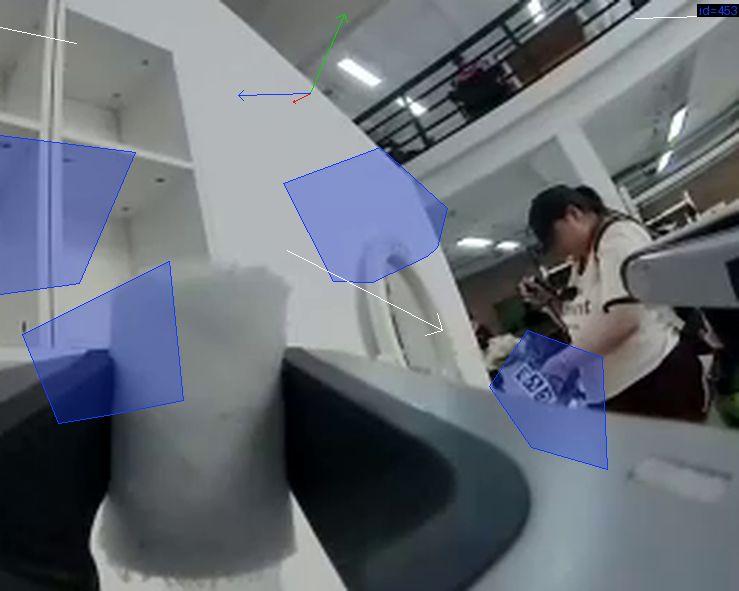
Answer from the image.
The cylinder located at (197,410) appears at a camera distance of 8 cm.
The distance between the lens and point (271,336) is 10 cm.
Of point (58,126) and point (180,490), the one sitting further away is point (58,126).
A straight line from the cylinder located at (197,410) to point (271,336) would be 2 cm long.
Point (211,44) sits 124 cm from the camera.
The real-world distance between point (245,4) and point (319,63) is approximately 129 cm.
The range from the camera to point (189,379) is 8 cm.
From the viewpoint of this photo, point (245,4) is 446 cm away.
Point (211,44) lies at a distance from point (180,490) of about 154 cm.
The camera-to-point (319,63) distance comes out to 518 cm.
